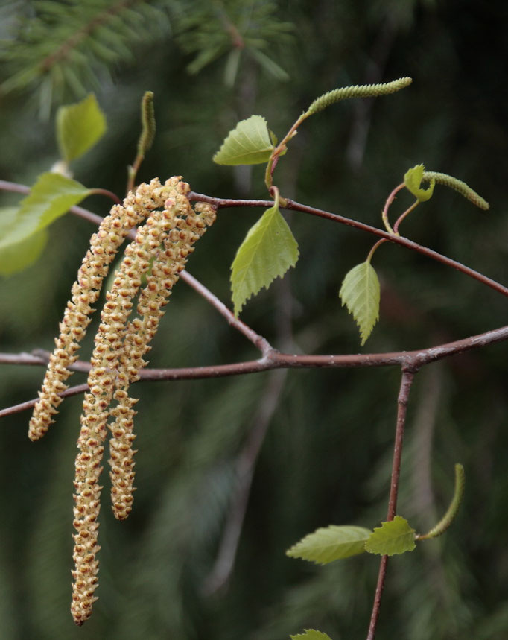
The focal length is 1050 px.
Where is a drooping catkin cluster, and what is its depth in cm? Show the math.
Location: (115, 352)
Opposite edges: (77, 623), (156, 180)
Apparent span = √((156 − 77)² + (623 − 180)²) = 450 px
True span ≈ 7.3 cm
Distance from the camera = focal length × true span / apparent span = 1050 × 7.3 / 450 = 17.0 cm
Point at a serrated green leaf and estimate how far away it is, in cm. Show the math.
Location: (262, 256)
Opposite edges: (235, 314), (283, 218)
Apparent span = √((283 − 235)² + (314 − 218)²) = 107 px
True span ≈ 1.7 cm
Distance from the camera = focal length × true span / apparent span = 1050 × 1.7 / 107 = 16.7 cm
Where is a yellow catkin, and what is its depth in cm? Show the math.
Location: (106, 390)
Opposite edges: (74, 619), (154, 181)
Apparent span = √((154 − 74)² + (619 − 181)²) = 445 px
True span ≈ 7.2 cm
Distance from the camera = focal length × true span / apparent span = 1050 × 7.2 / 445 = 17.0 cm
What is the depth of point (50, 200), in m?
0.16
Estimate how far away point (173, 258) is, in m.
0.17
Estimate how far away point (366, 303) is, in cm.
17.8
